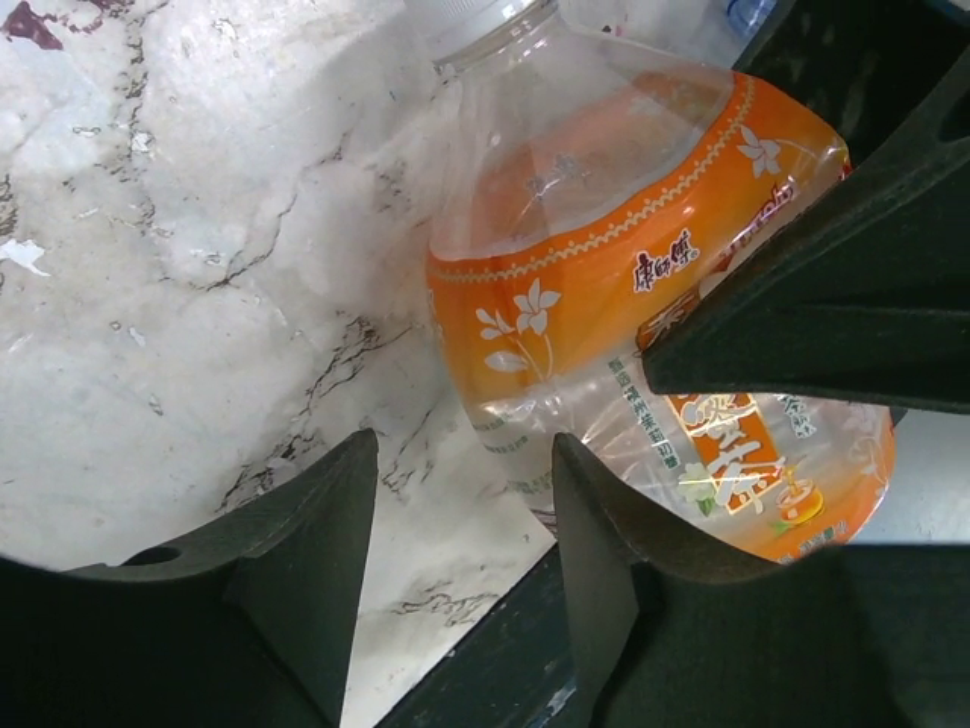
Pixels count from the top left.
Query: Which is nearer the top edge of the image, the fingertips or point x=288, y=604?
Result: the fingertips
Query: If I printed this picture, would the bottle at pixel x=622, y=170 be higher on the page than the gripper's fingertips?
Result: yes
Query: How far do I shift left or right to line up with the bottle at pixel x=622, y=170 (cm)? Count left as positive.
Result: -3.4
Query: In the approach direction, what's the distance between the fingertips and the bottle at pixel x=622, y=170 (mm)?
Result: 28
